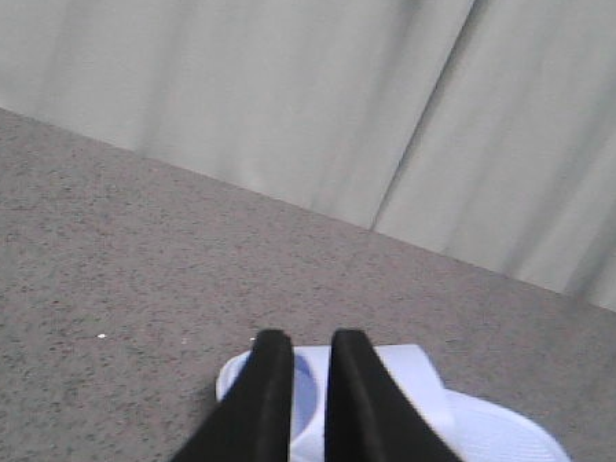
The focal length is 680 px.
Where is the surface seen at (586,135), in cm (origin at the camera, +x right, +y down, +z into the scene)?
(30.2, -10.4, 73.2)

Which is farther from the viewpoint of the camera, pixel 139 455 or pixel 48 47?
pixel 48 47

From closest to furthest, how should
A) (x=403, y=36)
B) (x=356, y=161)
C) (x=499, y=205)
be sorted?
(x=403, y=36) < (x=356, y=161) < (x=499, y=205)

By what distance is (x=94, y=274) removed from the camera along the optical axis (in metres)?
0.45

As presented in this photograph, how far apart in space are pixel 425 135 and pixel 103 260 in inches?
14.22

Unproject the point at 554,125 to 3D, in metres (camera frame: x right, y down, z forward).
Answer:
(0.266, -0.113, 0.724)

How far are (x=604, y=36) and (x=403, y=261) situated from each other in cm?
30.9

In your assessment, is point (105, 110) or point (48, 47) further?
point (105, 110)

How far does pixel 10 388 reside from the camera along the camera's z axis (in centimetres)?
34.1

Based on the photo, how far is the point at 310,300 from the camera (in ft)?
1.76

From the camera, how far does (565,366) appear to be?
62.2 cm

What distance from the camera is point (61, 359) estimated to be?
37.3 centimetres

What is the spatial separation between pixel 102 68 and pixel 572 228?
0.53m

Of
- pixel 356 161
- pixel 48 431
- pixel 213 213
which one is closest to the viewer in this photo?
pixel 48 431

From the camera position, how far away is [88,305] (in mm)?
420

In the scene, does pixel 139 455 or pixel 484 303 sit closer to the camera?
pixel 139 455

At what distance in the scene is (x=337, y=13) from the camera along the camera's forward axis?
0.62 m

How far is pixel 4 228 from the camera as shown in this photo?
452 mm

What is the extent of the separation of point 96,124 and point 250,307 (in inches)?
10.23

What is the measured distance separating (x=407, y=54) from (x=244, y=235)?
0.24m

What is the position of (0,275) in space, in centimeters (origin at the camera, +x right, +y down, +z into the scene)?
(-18.2, 2.6, 41.0)

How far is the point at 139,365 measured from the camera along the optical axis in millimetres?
394

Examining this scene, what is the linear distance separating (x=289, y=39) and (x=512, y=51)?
0.22m
